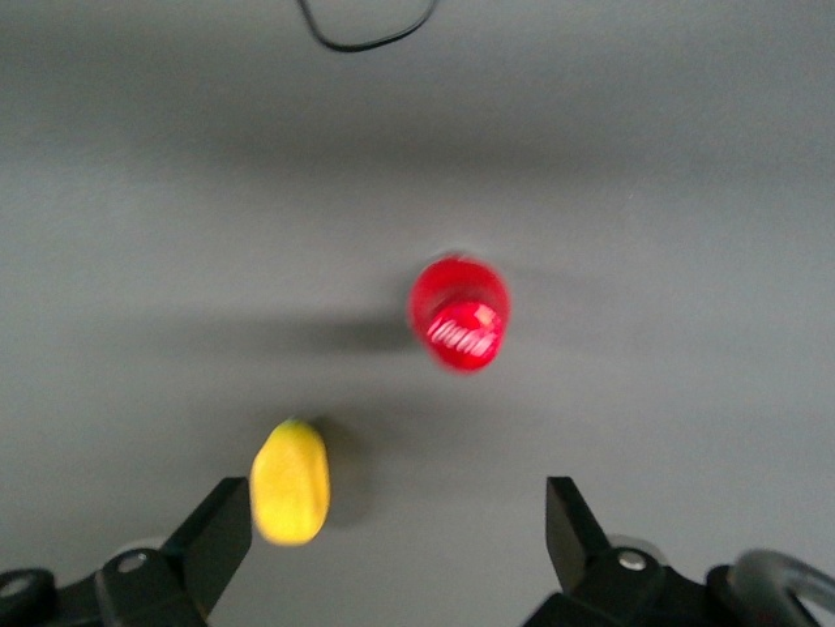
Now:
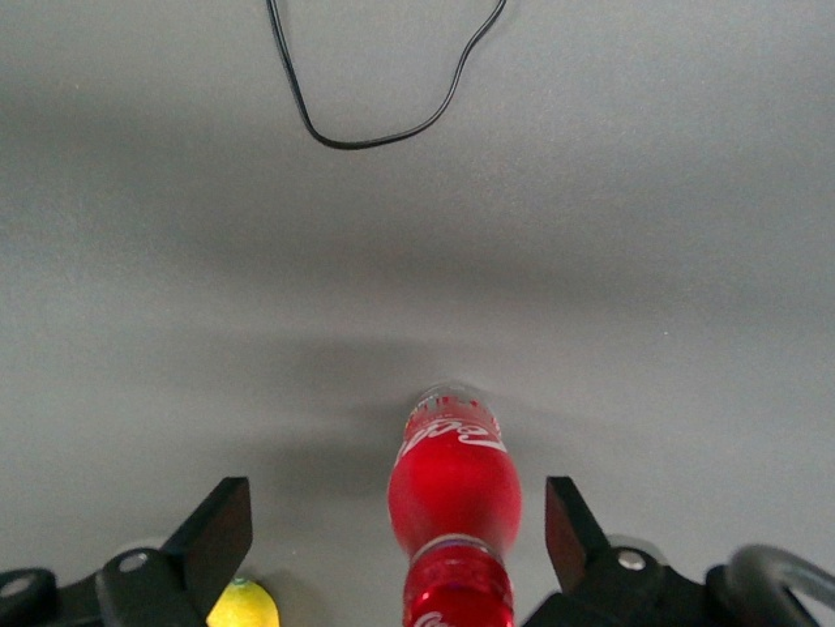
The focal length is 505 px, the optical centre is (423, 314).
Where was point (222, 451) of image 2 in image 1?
[262, 323]
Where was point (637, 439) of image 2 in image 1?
[611, 290]
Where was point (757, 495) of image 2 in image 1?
[713, 331]
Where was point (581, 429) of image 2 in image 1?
[563, 284]
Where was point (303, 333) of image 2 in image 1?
[323, 217]
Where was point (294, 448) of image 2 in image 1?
[323, 316]
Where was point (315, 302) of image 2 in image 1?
[331, 189]
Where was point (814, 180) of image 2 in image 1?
[757, 53]
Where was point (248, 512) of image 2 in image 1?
on the gripper
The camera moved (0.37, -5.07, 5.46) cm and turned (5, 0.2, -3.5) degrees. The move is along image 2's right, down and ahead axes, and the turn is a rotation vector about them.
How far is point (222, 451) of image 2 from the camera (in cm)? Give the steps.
Match in image 1: (262, 323)
Lens distortion: small
Corrected for the turn = (262, 323) rotated by (-5, -0.2, 3.5) degrees = (258, 357)
Parallax in y = 357 - 451 = -94 px
Pixels from centre = 357 - 314 = 43 px
Depth = (focal length * move down - pixels from centre * move ahead) / parallax = (505 * (-5.07) - 43 * 5.46) / (-94) = (-2560.35 - 234.78) / (-94) = -2795.13 / (-94) = 29.7 cm
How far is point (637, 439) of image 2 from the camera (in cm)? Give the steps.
Match in image 1: (611, 290)
Lens distortion: small
Corrected for the turn = (611, 290) rotated by (-5, -0.2, 3.5) degrees = (609, 346)
Parallax in y = 346 - 439 = -93 px
Pixels from centre = 346 - 314 = 32 px
Depth = (focal length * move down - pixels from centre * move ahead) / parallax = (505 * (-5.07) - 32 * 5.46) / (-93) = (-2560.35 - 174.72) / (-93) = -2735.07 / (-93) = 29.4 cm
